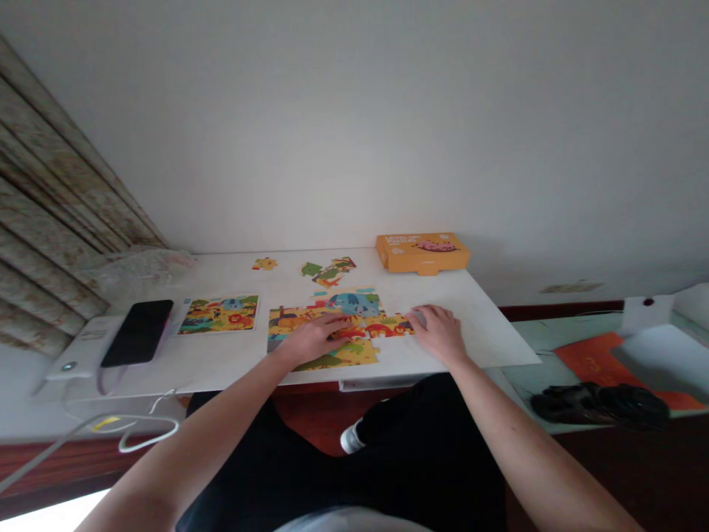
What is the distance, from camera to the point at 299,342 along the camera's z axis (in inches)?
15.34

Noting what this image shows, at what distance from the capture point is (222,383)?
0.372m

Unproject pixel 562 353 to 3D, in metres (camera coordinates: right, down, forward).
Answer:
(0.653, 0.368, 0.789)

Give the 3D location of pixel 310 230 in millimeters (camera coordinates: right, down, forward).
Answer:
(-143, -150, 727)

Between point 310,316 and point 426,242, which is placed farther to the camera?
point 426,242

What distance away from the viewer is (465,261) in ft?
2.185

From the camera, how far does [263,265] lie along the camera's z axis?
63.3cm

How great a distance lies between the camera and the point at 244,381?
0.328m

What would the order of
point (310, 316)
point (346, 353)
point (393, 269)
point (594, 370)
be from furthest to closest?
point (594, 370)
point (393, 269)
point (310, 316)
point (346, 353)

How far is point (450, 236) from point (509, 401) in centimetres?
52.1

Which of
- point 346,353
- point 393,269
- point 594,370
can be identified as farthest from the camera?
point 594,370

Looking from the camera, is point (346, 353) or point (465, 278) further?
point (465, 278)

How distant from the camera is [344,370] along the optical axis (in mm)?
424

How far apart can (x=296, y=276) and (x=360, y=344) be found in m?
0.279

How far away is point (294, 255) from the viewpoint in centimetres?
66.9

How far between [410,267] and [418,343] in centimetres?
25.7

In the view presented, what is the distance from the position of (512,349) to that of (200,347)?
0.613 metres

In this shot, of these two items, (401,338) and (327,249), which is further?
(327,249)

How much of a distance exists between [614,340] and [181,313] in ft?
3.535

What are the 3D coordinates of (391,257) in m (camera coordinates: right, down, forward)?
(0.097, -0.029, 0.622)

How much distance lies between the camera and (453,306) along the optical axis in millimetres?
559

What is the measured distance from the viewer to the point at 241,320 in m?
0.483

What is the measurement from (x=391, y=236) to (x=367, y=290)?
0.786 ft
